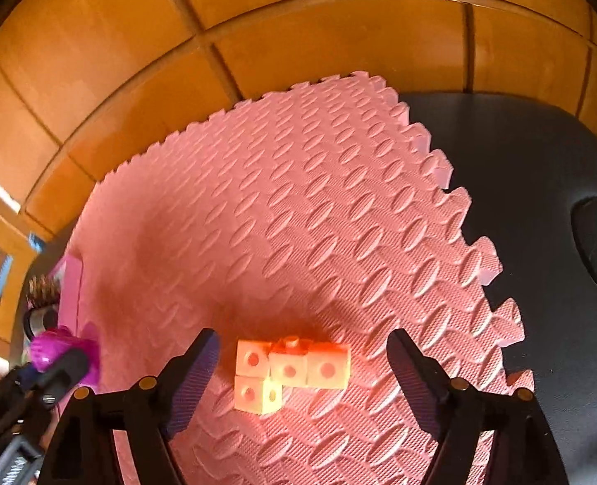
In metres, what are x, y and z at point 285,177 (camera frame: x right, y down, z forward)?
(-0.011, -0.057, 0.221)

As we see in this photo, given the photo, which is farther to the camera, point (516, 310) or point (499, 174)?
point (499, 174)

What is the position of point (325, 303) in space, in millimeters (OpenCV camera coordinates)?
(17, 37, 152)

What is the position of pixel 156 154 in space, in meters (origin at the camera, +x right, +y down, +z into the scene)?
(-0.234, -0.150, 0.357)

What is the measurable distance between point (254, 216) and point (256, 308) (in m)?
0.079

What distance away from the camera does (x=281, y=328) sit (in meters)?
0.151

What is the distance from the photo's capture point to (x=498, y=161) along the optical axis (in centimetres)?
18.0

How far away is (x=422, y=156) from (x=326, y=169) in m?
0.086

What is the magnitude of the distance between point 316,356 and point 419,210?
0.123 m

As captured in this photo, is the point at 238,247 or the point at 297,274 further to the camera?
the point at 238,247

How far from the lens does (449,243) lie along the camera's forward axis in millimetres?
147

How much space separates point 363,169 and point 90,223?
0.431 metres

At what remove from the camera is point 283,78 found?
32.6 cm

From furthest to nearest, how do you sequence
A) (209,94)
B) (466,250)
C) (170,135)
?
(170,135)
(209,94)
(466,250)

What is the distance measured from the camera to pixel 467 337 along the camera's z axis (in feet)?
0.373

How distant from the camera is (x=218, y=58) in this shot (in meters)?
0.286

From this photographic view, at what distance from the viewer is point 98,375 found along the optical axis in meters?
0.169

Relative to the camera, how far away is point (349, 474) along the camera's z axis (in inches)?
3.59

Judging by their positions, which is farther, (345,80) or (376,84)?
(345,80)

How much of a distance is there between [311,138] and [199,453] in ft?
0.943

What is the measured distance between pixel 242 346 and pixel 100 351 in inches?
7.51

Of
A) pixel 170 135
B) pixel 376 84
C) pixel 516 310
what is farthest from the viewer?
pixel 170 135

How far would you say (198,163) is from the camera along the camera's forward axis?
0.939 feet
